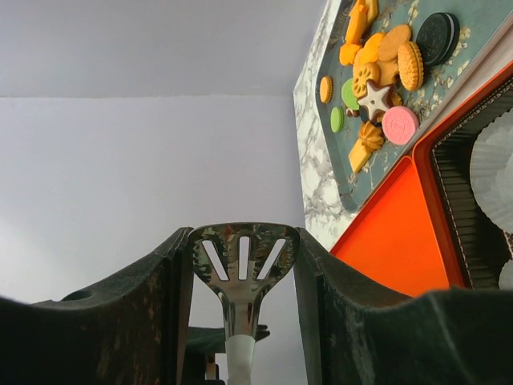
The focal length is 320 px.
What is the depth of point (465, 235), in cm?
23.8
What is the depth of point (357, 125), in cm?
48.7
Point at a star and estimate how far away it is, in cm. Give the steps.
Location: (377, 102)
Opposite edges: (366, 95), (389, 107)
Span in the image = √((389 − 366)² + (107 − 95)²) = 26 px
True span ≈ 3.1 cm
Distance = focal length × true span / span in the image = 320 × 3.1 / 26 = 38.2 cm
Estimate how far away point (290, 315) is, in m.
0.792
